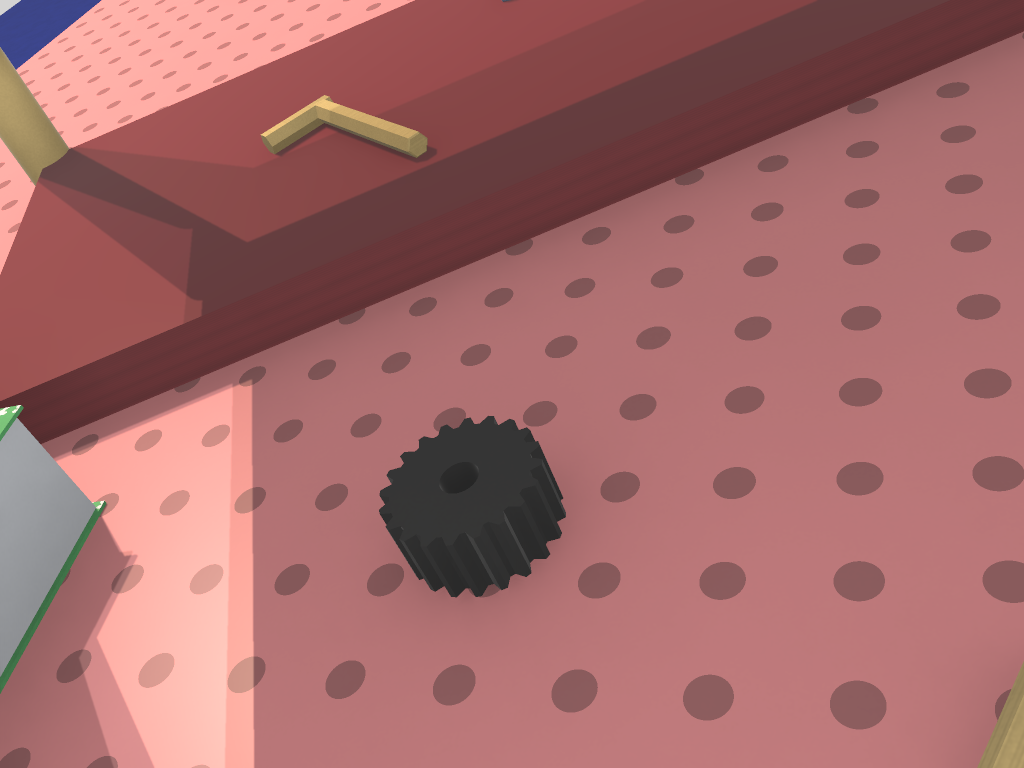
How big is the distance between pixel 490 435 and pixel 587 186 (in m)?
0.10

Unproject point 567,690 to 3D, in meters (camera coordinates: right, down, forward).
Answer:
(0.009, 0.051, 0.169)

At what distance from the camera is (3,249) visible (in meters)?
0.41

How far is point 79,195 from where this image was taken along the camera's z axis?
0.38 metres

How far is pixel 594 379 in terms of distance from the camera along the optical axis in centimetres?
22.6

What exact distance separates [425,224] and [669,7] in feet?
0.39

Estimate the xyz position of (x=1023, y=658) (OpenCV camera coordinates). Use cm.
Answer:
(7.5, 4.0, 14.7)

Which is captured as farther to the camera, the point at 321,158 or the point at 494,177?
the point at 321,158

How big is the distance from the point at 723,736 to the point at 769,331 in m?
0.10

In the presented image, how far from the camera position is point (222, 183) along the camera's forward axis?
338 mm

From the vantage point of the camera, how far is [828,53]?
26.7cm

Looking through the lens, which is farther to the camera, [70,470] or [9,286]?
[9,286]

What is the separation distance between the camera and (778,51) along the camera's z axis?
276mm

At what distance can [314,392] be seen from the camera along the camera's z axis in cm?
25.9

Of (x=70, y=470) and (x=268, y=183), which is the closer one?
(x=70, y=470)

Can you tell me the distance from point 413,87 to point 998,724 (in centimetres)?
27.6

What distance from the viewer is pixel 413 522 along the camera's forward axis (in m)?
0.19
